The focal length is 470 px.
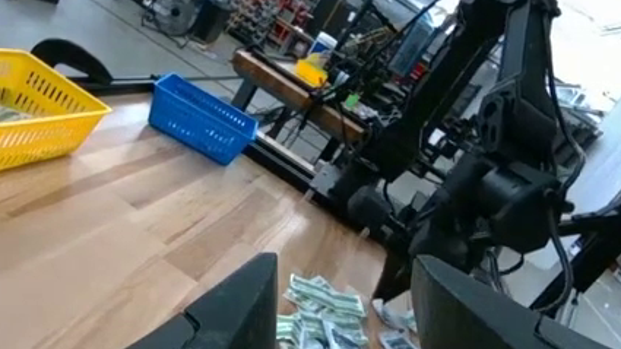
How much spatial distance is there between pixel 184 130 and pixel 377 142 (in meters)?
0.280

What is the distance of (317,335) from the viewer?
42.2 cm

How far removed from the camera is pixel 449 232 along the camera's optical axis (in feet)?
1.567

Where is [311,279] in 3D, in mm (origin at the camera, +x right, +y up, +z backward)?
(1, -116, -518)

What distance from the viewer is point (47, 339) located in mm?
271

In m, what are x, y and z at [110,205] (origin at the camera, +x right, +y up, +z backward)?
(-0.184, -0.028, -0.430)

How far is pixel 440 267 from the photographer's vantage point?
0.096 meters

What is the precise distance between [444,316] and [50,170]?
427 millimetres

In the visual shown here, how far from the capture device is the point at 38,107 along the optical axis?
0.471 metres

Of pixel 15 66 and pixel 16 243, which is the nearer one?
pixel 16 243

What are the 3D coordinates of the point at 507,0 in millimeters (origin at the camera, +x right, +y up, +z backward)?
(242, 213, -595)

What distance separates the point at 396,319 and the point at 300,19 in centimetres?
392.1

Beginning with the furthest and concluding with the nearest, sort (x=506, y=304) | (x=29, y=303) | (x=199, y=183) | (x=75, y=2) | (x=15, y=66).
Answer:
(x=75, y=2) > (x=199, y=183) > (x=15, y=66) > (x=29, y=303) > (x=506, y=304)

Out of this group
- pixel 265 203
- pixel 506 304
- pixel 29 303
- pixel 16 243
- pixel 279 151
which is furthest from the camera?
pixel 279 151

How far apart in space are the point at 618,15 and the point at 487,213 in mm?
4454

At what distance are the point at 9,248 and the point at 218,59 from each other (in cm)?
418.9

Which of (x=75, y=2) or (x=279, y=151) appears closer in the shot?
(x=279, y=151)

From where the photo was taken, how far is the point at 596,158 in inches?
142.20

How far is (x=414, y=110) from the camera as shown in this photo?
2.295 ft

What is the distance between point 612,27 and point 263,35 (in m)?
2.938

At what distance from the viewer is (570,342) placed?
6.5cm

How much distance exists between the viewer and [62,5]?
12.792 feet

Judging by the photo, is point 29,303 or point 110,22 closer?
point 29,303
